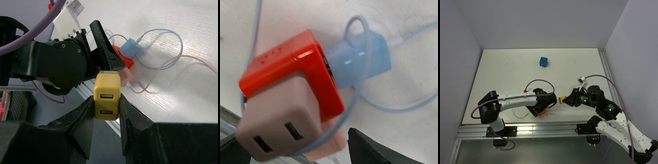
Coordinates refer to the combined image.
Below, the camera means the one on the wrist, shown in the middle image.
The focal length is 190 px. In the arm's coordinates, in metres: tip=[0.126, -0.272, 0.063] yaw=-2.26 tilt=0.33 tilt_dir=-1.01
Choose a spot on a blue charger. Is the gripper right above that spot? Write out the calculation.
Blue charger: pixel (361, 60)
Spot straight below the gripper: (297, 96)
Error right in the picture ≈ 0.043 m
Error up in the picture ≈ 0.055 m
Picture right, in the arm's axes = (cos(yaw), sin(yaw)) = (cos(-2.26), sin(-2.26)) = (-0.636, -0.772)
Picture up, in the arm's axes = (-sin(yaw), cos(yaw)) = (0.772, -0.636)
Move = error right × picture right + error up × picture up = 0.043 × (-0.636, -0.772) + 0.055 × (0.772, -0.636) = (0.015, -0.068) m
New position = tip + move = (0.126, -0.272) + (0.015, -0.068) = (0.141, -0.340) m
Length of the move = √(0.015² + (-0.068)²) = 0.070 m
Lined up (within 0.02 m)? 0.070 ≥ 0.02, so no
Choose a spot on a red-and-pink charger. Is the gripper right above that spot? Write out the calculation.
Red-and-pink charger: pixel (290, 89)
Spot straight below the gripper: (297, 96)
Error right in the picture ≈ -0.007 m
Error up in the picture ≈ 0.050 m
Picture right, in the arm's axes = (cos(yaw), sin(yaw)) = (cos(-2.26), sin(-2.26)) = (-0.636, -0.772)
Picture up, in the arm's axes = (-sin(yaw), cos(yaw)) = (0.772, -0.636)
Move = error right × picture right + error up × picture up = -0.007 × (-0.636, -0.772) + 0.050 × (0.772, -0.636) = (0.043, -0.026) m
New position = tip + move = (0.126, -0.272) + (0.043, -0.026) = (0.169, -0.298) m
Length of the move = √(0.043² + (-0.026)²) = 0.050 m
Lined up (within 0.02 m)? 0.050 ≥ 0.02, so no
